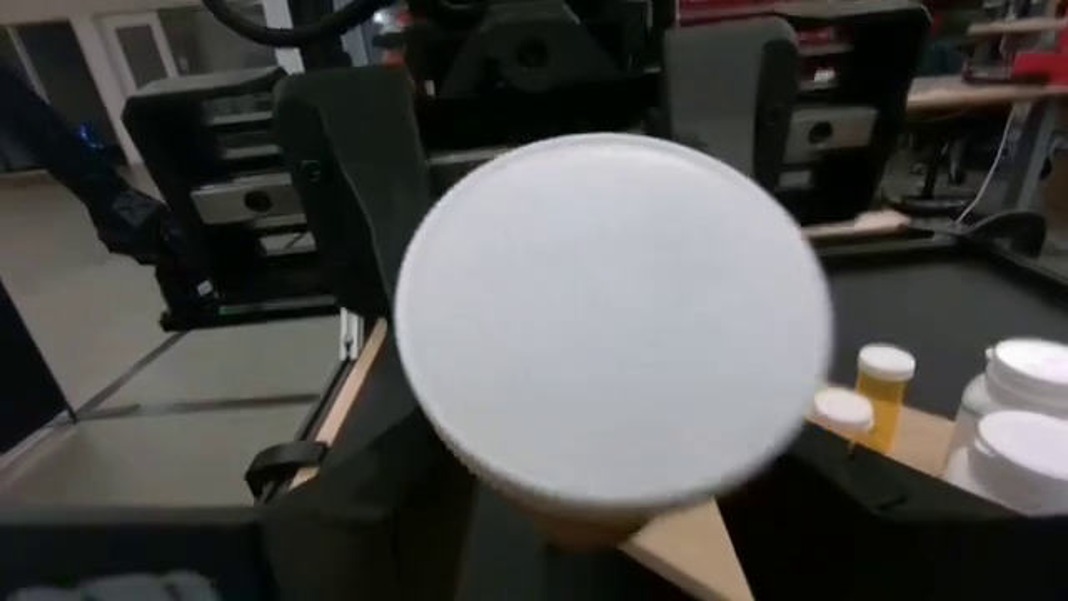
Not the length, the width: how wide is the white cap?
4.6 centimetres
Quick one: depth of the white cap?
5.8 centimetres
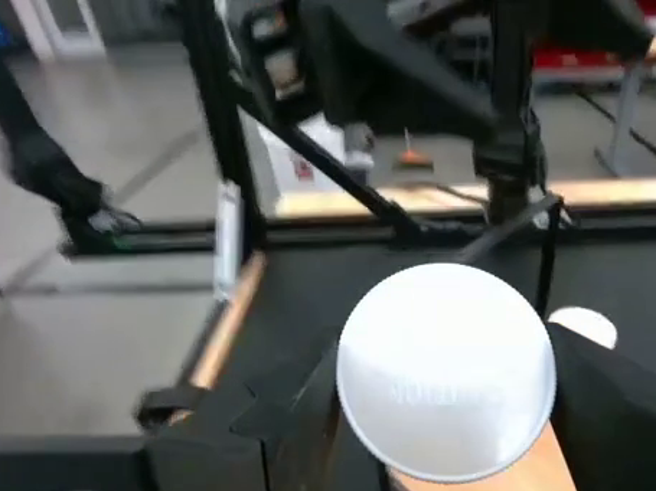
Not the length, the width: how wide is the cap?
4.4 centimetres
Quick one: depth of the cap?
9.2 centimetres
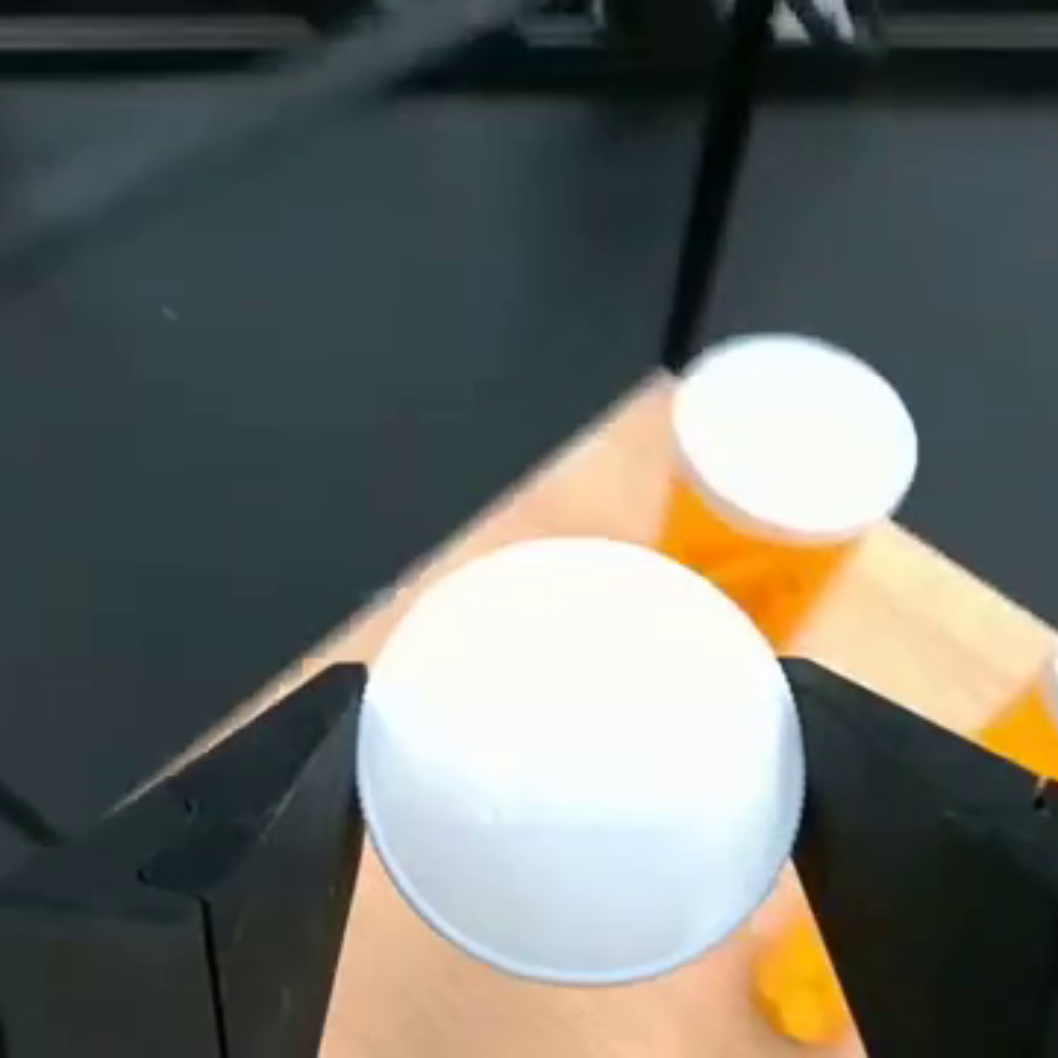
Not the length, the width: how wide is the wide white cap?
4.4 centimetres
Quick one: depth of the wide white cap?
9.1 centimetres
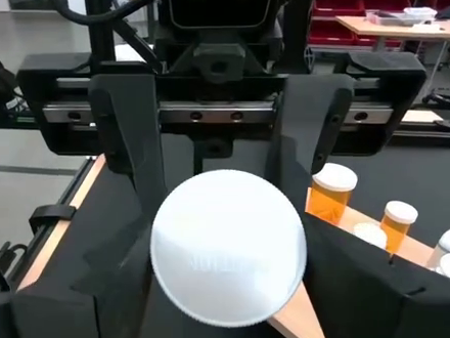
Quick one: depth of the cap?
9.3 centimetres
